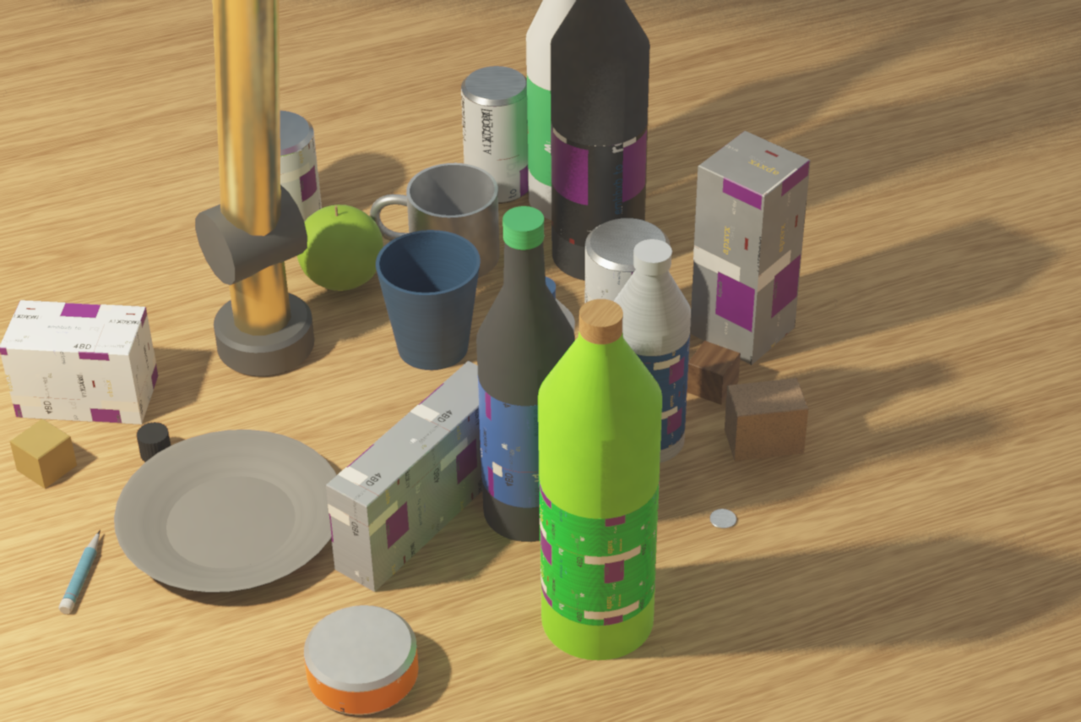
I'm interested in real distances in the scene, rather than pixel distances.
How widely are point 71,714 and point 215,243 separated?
1.401ft

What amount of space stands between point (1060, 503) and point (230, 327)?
2.400 feet

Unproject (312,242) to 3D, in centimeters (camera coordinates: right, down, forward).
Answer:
(-20.8, -10.8, 187.1)

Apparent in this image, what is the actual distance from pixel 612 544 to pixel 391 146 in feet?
2.37

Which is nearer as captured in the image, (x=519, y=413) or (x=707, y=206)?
(x=519, y=413)

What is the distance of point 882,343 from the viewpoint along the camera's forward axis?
1851 mm

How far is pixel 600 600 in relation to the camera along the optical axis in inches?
60.25

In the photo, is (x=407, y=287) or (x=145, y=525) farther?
(x=407, y=287)

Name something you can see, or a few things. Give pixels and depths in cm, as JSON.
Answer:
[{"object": "bottle", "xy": [599, 491], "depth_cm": 145.5}, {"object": "can", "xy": [361, 659], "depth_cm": 153.3}]

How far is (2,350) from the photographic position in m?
1.74

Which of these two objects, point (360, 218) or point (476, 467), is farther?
point (360, 218)

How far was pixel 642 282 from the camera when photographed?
163.4 cm

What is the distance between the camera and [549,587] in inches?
61.08

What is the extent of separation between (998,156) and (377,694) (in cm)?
91.7

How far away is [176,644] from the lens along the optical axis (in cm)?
159.2

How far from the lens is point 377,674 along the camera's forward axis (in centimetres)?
152.2

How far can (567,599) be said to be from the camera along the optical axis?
1.54 m

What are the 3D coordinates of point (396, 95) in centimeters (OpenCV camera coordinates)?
(-15.2, -27.9, 215.9)
